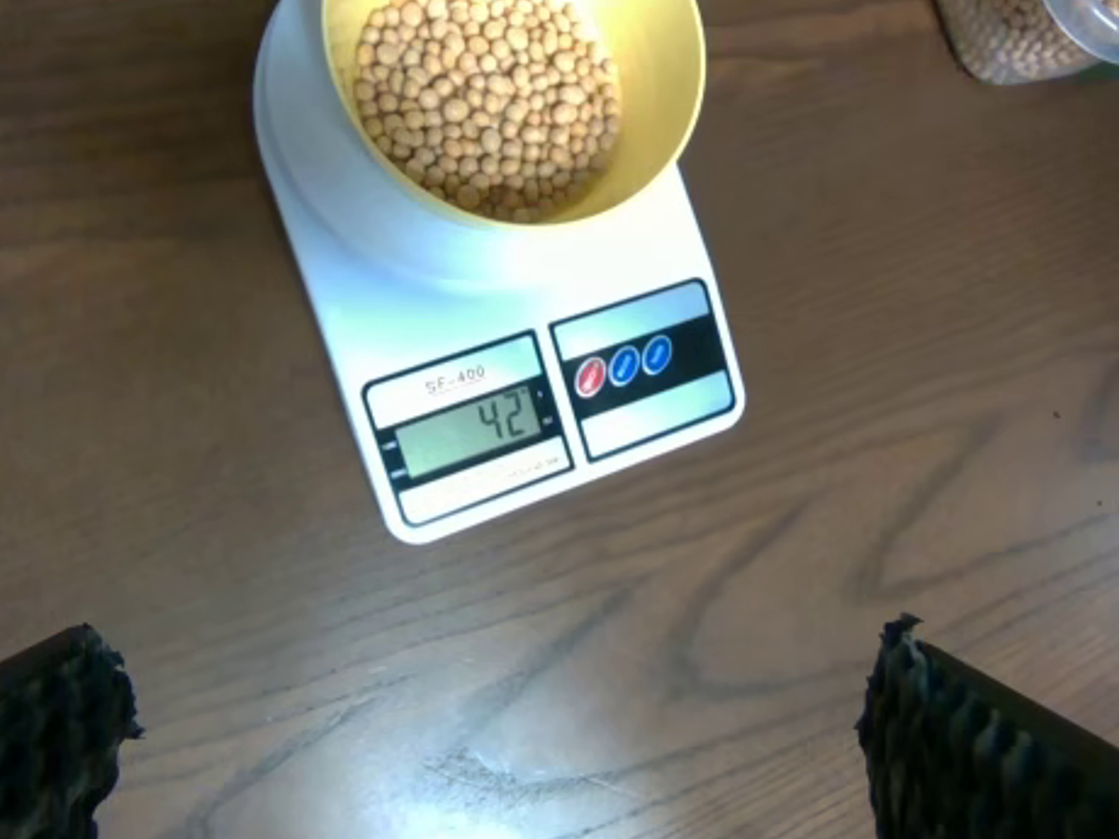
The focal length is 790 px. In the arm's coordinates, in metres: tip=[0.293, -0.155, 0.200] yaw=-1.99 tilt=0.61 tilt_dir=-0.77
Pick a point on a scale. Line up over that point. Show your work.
Scale: pixel (531, 346)
Spot straight below the gripper: (367, 557)
Error right in the picture ≈ 0.056 m
Error up in the picture ≈ 0.079 m
Picture right, in the arm's axes = (cos(yaw), sin(yaw)) = (cos(-1.99), sin(-1.99)) = (-0.407, -0.913)
Picture up, in the arm's axes = (-sin(yaw), cos(yaw)) = (0.913, -0.407)
Move = error right × picture right + error up × picture up = 0.056 × (-0.407, -0.913) + 0.079 × (0.913, -0.407) = (0.049, -0.083) m
Goal = tip + move = (0.293, -0.155) + (0.049, -0.083) = (0.342, -0.238) m
Distance to move = √(0.049² + (-0.083)²) = 0.096 m
Lined up to begin with (within 0.02 m)? 0.096 ≥ 0.02, so no
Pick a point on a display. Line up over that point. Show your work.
Display: pixel (478, 429)
Spot straight below the gripper: (367, 557)
Error right in the picture ≈ 0.037 m
Error up in the picture ≈ 0.047 m
Picture right, in the arm's axes = (cos(yaw), sin(yaw)) = (cos(-1.99), sin(-1.99)) = (-0.407, -0.913)
Picture up, in the arm's axes = (-sin(yaw), cos(yaw)) = (0.913, -0.407)
Move = error right × picture right + error up × picture up = 0.037 × (-0.407, -0.913) + 0.047 × (0.913, -0.407) = (0.028, -0.053) m
Goal = tip + move = (0.293, -0.155) + (0.028, -0.053) = (0.321, -0.208) m
Distance to move = √(0.028² + (-0.053)²) = 0.060 m
Lined up to begin with (within 0.02 m)? 0.060 ≥ 0.02, so no
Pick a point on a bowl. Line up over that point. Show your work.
Bowl: pixel (645, 15)
Spot straight below the gripper: (367, 557)
Error right in the picture ≈ 0.081 m
Error up in the picture ≈ 0.184 m
Picture right, in the arm's axes = (cos(yaw), sin(yaw)) = (cos(-1.99), sin(-1.99)) = (-0.407, -0.913)
Picture up, in the arm's axes = (-sin(yaw), cos(yaw)) = (0.913, -0.407)
Move = error right × picture right + error up × picture up = 0.081 × (-0.407, -0.913) + 0.184 × (0.913, -0.407) = (0.135, -0.149) m
Goal = tip + move = (0.293, -0.155) + (0.135, -0.149) = (0.428, -0.304) m
Distance to move = √(0.135² + (-0.149)²) = 0.201 m
Lined up to begin with (within 0.02 m)? 0.201 ≥ 0.02, so no
